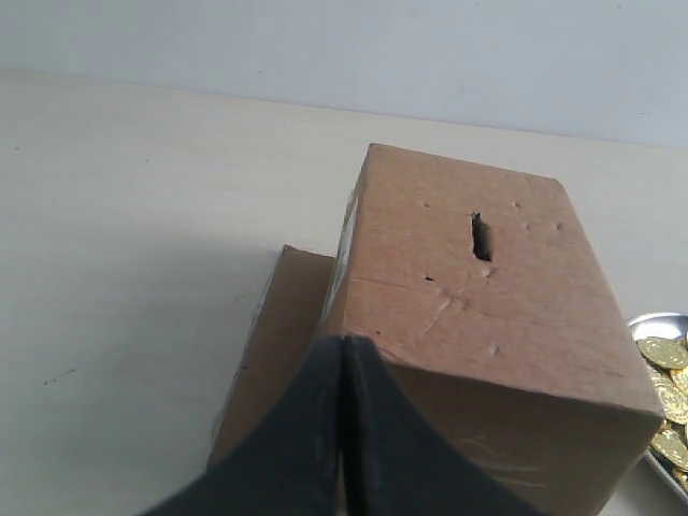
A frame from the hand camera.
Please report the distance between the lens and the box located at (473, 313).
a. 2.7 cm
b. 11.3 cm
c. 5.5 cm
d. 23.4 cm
d
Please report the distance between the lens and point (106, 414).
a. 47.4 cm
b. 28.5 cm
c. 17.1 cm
b
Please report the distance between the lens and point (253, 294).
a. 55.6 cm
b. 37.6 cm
b
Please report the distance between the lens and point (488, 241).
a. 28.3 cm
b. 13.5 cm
a
